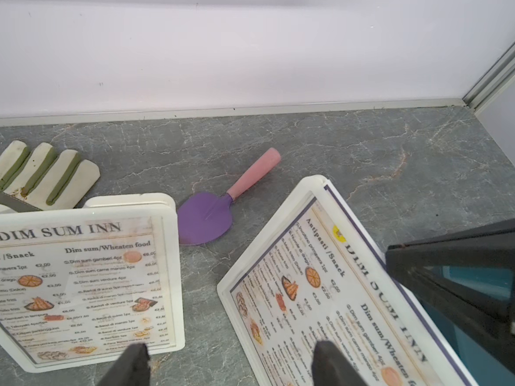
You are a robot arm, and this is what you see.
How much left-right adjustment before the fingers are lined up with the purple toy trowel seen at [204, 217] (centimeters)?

Should be 2.9 cm left.

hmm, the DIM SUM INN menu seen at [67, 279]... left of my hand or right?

Confirmed: left.

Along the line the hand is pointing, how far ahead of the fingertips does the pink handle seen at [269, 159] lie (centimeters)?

37.8 cm in the pointing direction.

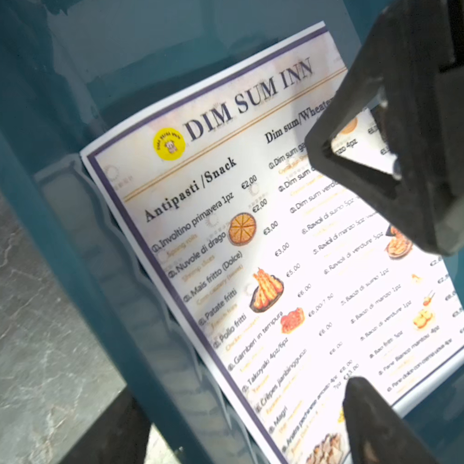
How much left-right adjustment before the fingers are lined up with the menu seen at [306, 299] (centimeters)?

Should be 3.5 cm right.

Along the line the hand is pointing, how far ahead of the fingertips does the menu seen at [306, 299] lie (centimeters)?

6.7 cm in the pointing direction.

